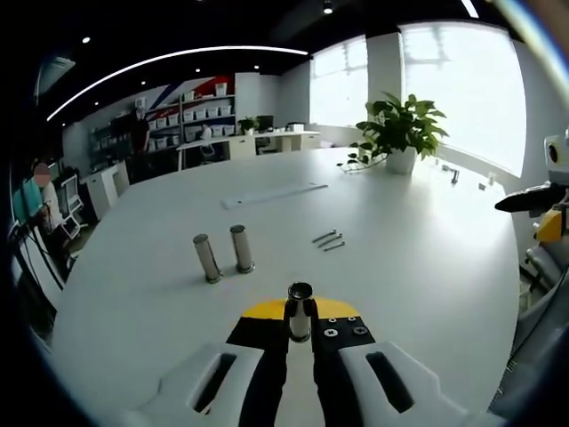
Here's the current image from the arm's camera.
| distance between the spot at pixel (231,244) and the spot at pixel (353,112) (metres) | 3.44 |
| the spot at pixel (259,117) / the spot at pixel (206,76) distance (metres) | 2.73 |
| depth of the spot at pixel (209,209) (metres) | 0.41 |
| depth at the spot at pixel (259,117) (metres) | 3.44 |
